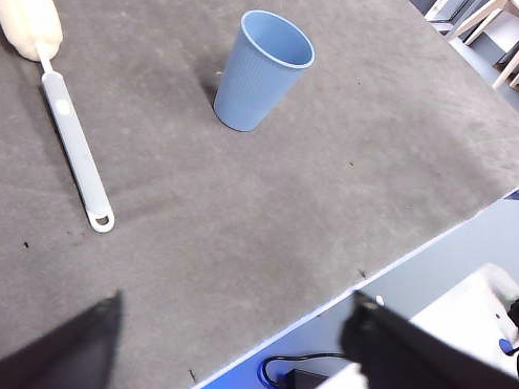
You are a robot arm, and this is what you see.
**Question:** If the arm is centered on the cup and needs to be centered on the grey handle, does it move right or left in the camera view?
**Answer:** Left.

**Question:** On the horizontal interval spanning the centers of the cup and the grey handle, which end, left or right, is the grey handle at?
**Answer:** Left.

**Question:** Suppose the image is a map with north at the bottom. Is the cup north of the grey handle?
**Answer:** No.

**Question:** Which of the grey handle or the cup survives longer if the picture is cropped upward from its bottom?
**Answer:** The cup.

